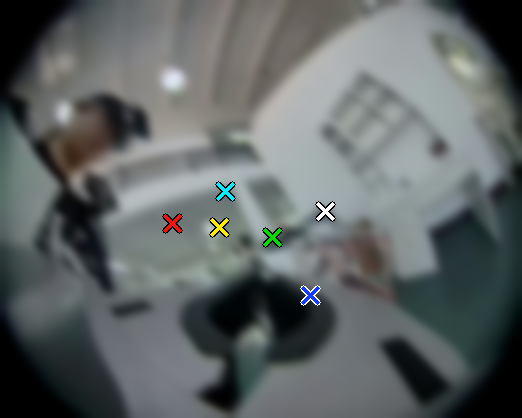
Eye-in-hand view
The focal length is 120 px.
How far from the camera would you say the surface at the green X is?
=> About 6.8 feet.
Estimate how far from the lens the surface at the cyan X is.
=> About 7.8 feet.
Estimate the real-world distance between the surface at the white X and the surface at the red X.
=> About 10.7 feet.
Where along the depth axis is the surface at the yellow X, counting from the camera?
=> About 14.2 feet.
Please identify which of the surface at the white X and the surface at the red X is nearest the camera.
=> The surface at the white X.
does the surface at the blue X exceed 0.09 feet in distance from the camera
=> Yes.
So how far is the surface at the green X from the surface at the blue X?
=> About 6.8 feet.
